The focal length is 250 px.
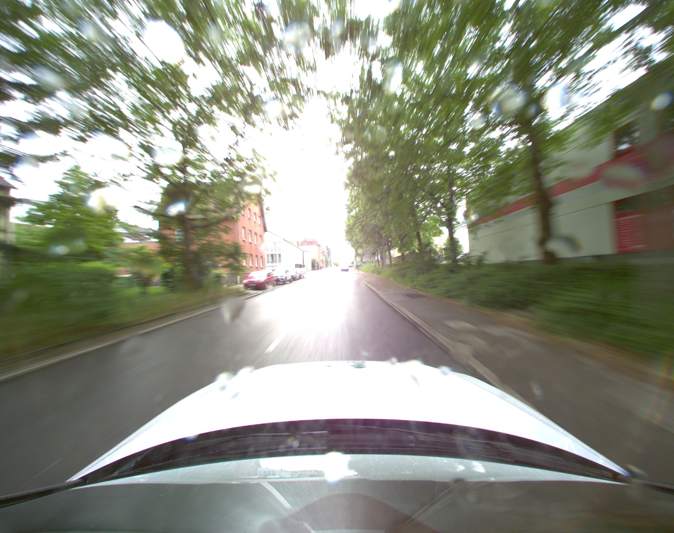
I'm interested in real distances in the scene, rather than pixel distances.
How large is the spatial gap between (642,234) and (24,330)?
20.3 meters

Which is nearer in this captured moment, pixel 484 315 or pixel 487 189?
pixel 487 189

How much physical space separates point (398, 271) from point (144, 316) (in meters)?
16.3

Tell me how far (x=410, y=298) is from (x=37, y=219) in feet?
70.6

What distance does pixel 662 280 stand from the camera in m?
4.80

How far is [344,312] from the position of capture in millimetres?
8490

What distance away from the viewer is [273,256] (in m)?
64.4

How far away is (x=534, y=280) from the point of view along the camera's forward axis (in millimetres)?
7090

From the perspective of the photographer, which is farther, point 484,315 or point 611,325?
point 484,315

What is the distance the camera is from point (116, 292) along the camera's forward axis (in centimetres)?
572

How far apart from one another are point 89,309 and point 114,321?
1.16 metres

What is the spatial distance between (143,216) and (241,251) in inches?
221

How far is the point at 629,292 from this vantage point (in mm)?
4556

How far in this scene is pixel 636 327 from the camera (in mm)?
3568

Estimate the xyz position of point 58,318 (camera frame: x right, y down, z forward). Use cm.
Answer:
(-566, 105, 504)

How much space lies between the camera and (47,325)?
197 inches

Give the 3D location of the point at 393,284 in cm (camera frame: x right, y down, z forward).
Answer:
(359, 136, 1758)

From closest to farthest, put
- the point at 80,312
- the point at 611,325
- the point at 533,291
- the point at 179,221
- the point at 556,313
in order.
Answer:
the point at 611,325, the point at 556,313, the point at 80,312, the point at 533,291, the point at 179,221

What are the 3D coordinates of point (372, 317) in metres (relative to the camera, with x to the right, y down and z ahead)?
(0.90, 1.53, 7.41)

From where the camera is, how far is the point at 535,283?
692 centimetres

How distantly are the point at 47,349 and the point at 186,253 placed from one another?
8.81 meters

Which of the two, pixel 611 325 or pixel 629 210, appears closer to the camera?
pixel 611 325

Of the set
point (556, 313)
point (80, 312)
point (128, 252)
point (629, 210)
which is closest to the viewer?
point (556, 313)
